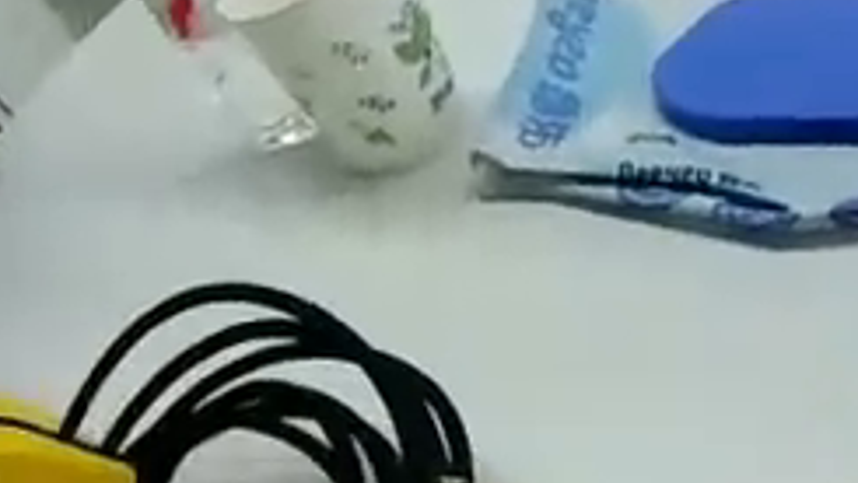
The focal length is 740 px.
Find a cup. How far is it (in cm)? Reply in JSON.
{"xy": [334, 15], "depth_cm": 21.9}
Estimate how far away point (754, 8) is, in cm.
22.4
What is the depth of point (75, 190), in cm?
40.1
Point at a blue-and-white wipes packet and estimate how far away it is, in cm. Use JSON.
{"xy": [572, 131], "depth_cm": 22.8}
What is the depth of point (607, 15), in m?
0.26
